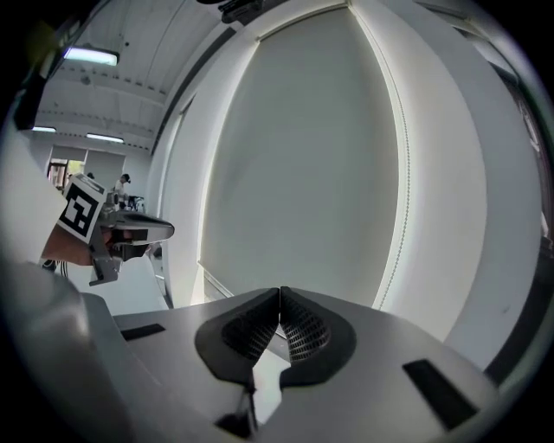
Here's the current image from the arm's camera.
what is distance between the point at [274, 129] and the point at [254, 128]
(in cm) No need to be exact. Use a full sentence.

In the real scene, the point at [274, 129] and the point at [254, 128] are separated by 11 cm, point to point.

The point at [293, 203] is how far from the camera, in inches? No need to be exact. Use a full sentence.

The point at [293, 203] lies at roughly 14 in from the camera.

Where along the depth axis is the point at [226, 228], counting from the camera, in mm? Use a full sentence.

From where the picture was taken, the point at [226, 228] is about 523 mm away.

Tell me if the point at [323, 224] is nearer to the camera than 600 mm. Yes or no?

Yes.

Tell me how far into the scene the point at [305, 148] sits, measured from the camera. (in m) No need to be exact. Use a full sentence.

The distance from the camera to the point at [305, 148] is 0.33 m.

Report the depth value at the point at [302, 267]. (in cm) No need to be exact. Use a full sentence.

Looking through the camera, the point at [302, 267] is about 33 cm away.

